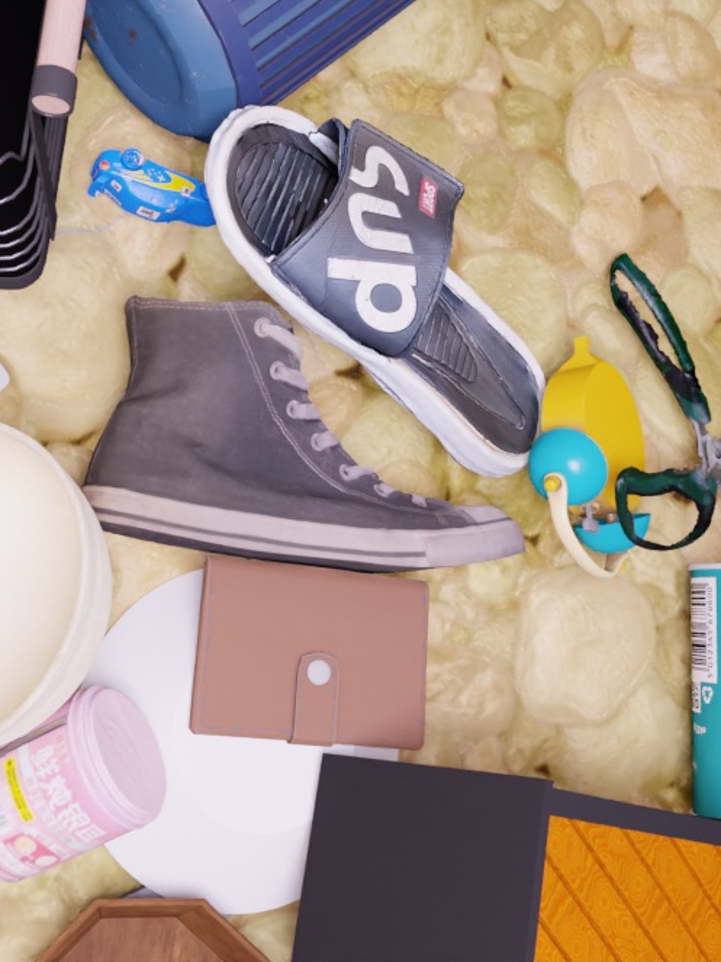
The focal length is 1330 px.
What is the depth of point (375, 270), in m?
0.636
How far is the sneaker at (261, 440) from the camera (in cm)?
67.6
